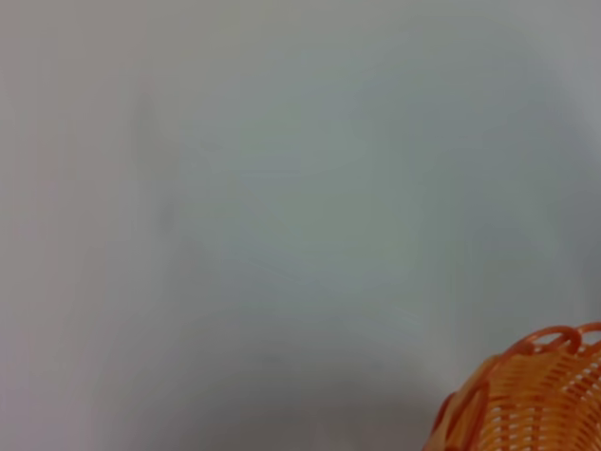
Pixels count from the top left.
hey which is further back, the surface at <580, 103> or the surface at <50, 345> the surface at <580, 103>
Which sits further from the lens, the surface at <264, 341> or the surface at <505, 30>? the surface at <505, 30>
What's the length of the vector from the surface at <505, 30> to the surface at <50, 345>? 13.3 inches
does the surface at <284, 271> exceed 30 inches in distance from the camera nope
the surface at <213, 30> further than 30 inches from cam nope
